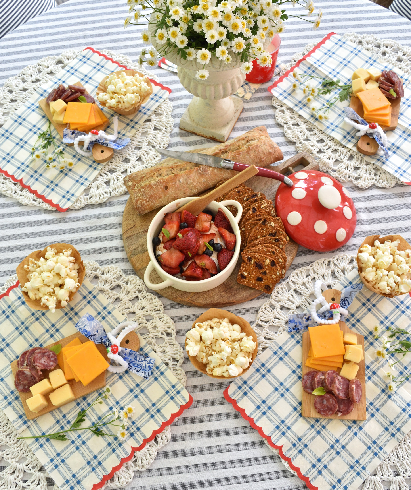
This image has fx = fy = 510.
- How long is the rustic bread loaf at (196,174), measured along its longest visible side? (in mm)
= 275
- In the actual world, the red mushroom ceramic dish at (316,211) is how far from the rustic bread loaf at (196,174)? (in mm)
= 223
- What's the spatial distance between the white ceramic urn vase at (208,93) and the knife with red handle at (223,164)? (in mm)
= 128
